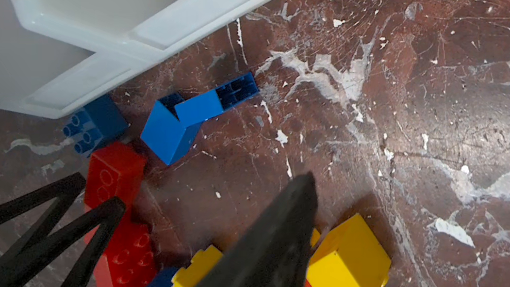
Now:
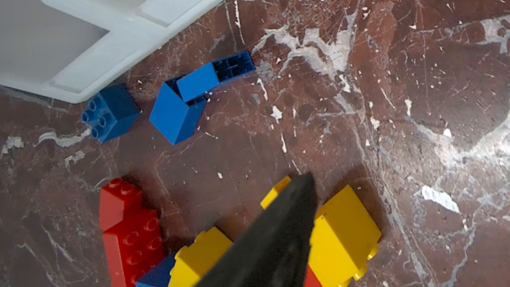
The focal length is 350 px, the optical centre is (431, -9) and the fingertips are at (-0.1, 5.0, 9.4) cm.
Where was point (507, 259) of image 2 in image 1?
out of view
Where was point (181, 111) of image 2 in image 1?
[177, 133]
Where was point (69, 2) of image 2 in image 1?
[53, 27]
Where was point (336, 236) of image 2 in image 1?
[343, 261]
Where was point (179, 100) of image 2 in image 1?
[176, 122]
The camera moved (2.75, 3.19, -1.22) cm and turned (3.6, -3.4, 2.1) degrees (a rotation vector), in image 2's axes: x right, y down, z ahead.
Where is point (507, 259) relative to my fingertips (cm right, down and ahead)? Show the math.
Same point in image 1: out of view, so can't triangulate
Depth by eye ≈ 21.5 cm
Right of the camera ≈ 4.7 cm
Down from the camera ≈ 15.5 cm
From the fingertips = (right, down, depth) − fingertips = (4.7, 15.5, 21.5) − (-0.1, 5.0, 9.4) = (4.8, 10.5, 12.1) cm
Between the fingers? no
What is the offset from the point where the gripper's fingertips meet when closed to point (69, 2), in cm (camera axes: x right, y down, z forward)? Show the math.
Same point in image 1: (53, 27)
Lens distortion: small
Corrected for the turn = (53, 27) rotated by (-3.6, 3.4, -2.1) degrees = (94, 59)
Shift in y = 59 − 2 = 57 px
Pixels from centre = 59 − (-9) = 68 px
Depth = (focal length × move down − pixels from centre × move ahead) ÷ shift = (350 × 3.19 − 68 × (-1.22)) ÷ 57 = (1116.5 − (-82.96)) ÷ 57 = 1199.46 ÷ 57 = 21.0 cm
Right of the camera = (x − centre x) × depth ÷ focal length = (69 − 431) × 21.0 ÷ 350 = -21.7 cm
Down from the camera = (y − centre y) × depth ÷ focal length = (2 − (-9)) × 21.0 ÷ 350 = 0.7 cm
From the fingertips = (right, down, depth) − fingertips = (-21.7, 0.7, 21.0) − (-0.1, 5.0, 9.4) = (-21.6, -4.3, 11.6) cm
Between the fingers? no
